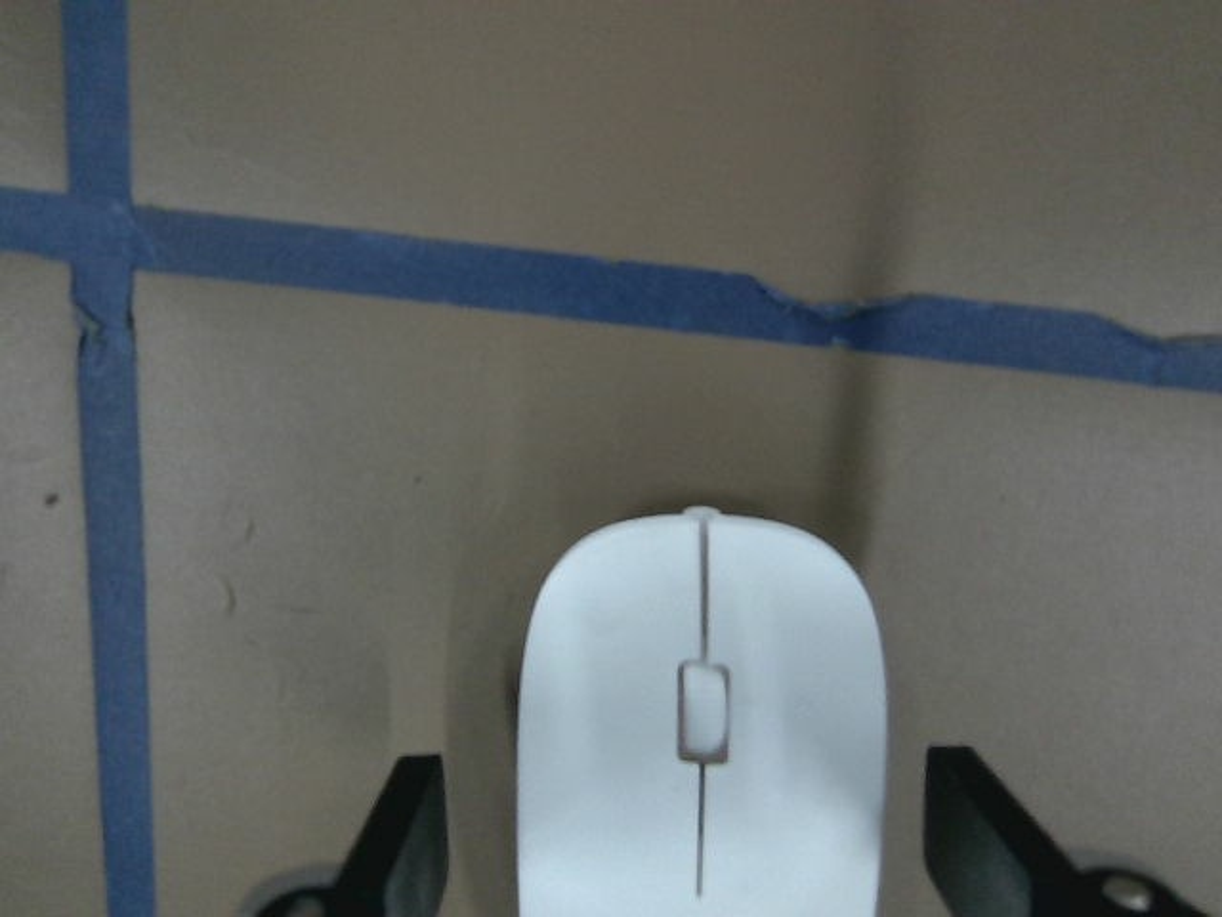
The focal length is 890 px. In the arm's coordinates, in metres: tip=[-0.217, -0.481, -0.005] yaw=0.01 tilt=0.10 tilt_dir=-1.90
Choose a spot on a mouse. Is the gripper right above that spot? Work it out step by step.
Mouse: pixel (701, 692)
Spot straight below the gripper: (680, 778)
Error right in the image ≈ 0.003 m
Error up in the image ≈ 0.027 m
Image right, in the arm's axes = (cos(yaw), sin(yaw)) = (cos(0.01), sin(0.01)) = (1.000, 0.010)
Image up, in the arm's axes = (-sin(yaw), cos(yaw)) = (-0.010, 1.000)
Move = error right * image right + error up * image up = 0.003 * (1.000, 0.010) + 0.027 * (-0.010, 1.000) = (0.003, 0.027) m
Target = tip + move = (-0.217, -0.481) + (0.003, 0.027) = (-0.214, -0.454) m
Distance to move = sqrt(0.003^2 + 0.027^2) = 0.027 m
Lined up (within 0.02 m)? 0.027 >= 0.02, so no
